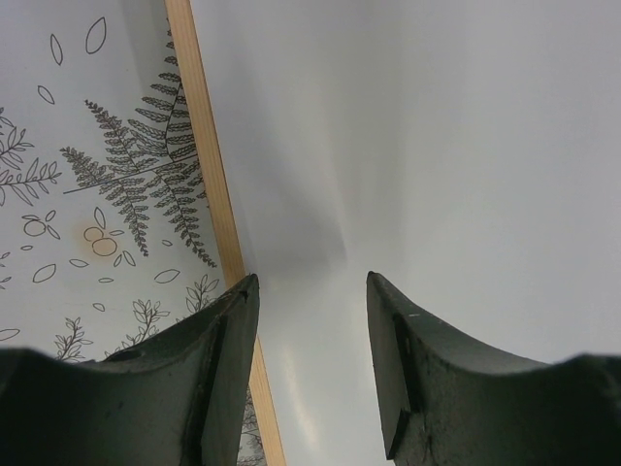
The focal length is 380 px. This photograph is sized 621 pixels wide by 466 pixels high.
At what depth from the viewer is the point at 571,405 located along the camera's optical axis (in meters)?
0.036

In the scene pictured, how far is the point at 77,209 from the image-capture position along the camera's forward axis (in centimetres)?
14.3

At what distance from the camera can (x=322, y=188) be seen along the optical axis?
16.3 centimetres

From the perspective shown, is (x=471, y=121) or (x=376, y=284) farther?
(x=471, y=121)

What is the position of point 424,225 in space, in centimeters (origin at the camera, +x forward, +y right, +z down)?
(18.0, 5.1, -0.4)

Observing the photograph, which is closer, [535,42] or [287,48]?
[287,48]

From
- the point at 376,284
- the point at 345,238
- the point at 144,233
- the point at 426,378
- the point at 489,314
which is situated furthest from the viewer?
the point at 489,314

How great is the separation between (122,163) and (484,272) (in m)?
0.177

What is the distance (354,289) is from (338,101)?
0.087 meters

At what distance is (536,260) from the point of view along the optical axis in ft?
0.672

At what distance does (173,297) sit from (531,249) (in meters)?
0.182

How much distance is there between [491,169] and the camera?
0.587 feet

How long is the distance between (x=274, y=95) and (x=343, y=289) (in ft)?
0.306

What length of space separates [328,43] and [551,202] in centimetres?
13.9

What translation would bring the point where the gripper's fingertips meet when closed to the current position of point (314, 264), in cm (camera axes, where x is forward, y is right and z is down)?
(2.6, 0.1, -0.6)

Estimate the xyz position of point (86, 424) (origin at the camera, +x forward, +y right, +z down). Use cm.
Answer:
(4.4, -2.7, 2.2)

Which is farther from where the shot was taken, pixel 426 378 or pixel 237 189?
pixel 237 189

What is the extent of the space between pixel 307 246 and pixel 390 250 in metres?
0.041

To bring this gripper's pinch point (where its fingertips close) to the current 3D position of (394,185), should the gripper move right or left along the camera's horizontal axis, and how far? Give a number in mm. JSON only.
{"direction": "right", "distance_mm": 37}

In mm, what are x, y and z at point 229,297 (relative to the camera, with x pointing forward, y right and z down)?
(117, -27, 19)

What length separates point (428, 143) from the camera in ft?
0.548

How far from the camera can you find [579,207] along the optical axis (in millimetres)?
199

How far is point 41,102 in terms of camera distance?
0.419 feet

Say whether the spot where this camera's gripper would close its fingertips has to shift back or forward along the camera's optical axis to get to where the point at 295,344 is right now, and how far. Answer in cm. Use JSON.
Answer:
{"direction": "forward", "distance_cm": 4.0}

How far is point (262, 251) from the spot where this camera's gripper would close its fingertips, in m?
0.031

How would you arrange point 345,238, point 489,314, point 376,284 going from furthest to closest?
point 489,314, point 345,238, point 376,284

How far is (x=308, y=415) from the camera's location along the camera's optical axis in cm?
20.8
